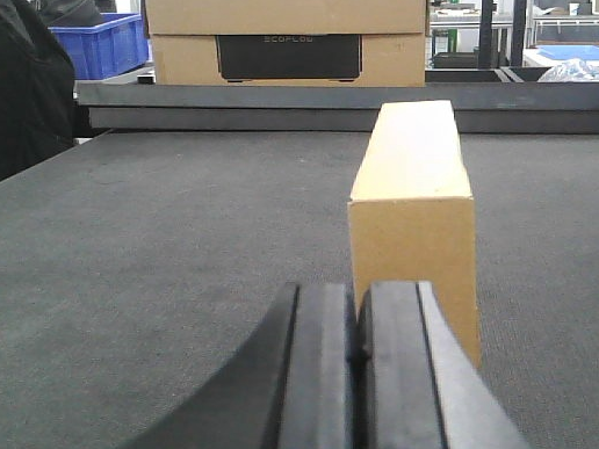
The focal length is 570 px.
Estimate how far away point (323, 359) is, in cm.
8.4
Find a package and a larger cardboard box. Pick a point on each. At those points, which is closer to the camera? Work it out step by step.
Package: pixel (413, 201), depth ≈ 19.1 cm
Larger cardboard box: pixel (284, 19), depth ≈ 93.2 cm
Compare the depths: 19.1 < 93.2
Answer: package
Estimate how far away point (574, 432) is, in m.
0.32
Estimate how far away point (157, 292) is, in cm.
46.4
